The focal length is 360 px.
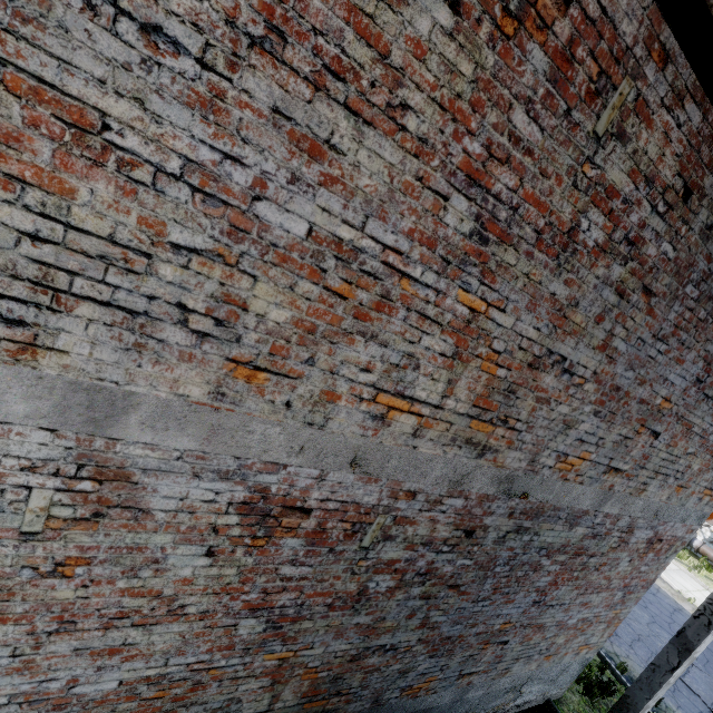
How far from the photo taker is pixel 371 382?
2.42 metres

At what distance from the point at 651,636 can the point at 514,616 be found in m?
9.88

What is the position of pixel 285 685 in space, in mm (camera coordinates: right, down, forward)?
(-681, 3171, 3434)

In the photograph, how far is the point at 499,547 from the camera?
3920 millimetres

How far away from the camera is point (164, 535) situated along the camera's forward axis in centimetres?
228

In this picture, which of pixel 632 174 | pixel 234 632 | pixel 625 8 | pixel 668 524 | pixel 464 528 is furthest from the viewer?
pixel 668 524

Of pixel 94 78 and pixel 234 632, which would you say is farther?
pixel 234 632

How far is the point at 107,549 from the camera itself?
2174 millimetres

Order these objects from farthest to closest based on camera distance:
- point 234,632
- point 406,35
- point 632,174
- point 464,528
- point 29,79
point 464,528, point 234,632, point 632,174, point 406,35, point 29,79

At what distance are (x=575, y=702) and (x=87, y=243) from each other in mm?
10878

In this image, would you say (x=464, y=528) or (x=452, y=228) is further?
(x=464, y=528)

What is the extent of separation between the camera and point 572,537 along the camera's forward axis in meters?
4.49

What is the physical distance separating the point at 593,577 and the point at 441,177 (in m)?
6.17

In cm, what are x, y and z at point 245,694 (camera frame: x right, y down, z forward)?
(-101, 309, 325)

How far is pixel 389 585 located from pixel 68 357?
326 cm

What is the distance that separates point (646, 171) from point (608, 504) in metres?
3.90

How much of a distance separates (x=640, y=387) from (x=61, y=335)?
480 cm

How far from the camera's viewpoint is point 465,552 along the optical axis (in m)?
3.69

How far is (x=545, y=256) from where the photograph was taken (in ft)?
8.38

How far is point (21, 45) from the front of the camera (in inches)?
50.3

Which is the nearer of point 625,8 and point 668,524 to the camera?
point 625,8

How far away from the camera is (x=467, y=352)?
8.64 ft

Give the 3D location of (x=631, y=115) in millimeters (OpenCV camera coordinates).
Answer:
(1814, -1594, 2355)
